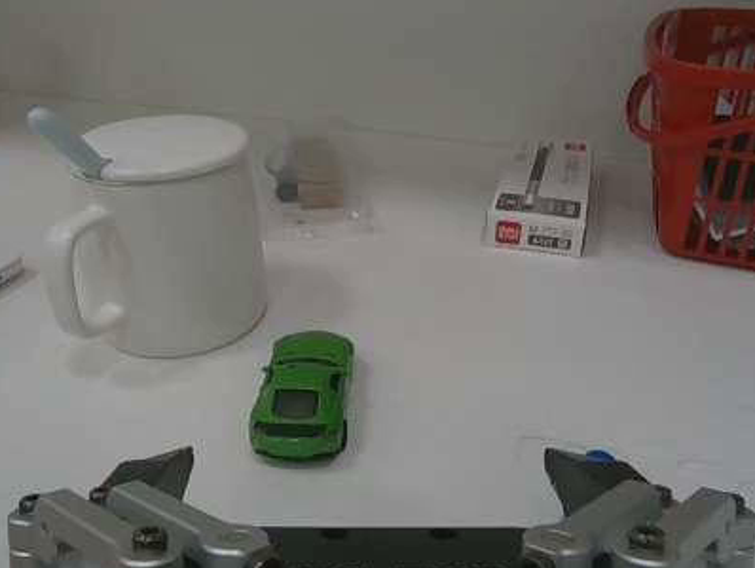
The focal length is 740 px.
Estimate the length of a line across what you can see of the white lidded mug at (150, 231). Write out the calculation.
Actual size: about 11.8 cm
Edge pixels: (141, 119), (162, 357)
Size in the image = sqrt((162 - 141)^2 + (357 - 119)^2) = 239 px
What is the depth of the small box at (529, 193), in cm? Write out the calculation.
Actual size: about 5.7 cm
Edge pixels: (497, 190), (589, 201)
Size in the image = sqrt((589 - 497)^2 + (201 - 190)^2) = 93 px
Distance from the camera = focal length * actual size / size in the image = 740 * 5.7 / 93 = 45.4 cm
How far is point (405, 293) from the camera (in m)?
0.411
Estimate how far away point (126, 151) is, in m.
0.337
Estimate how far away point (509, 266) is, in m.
0.434
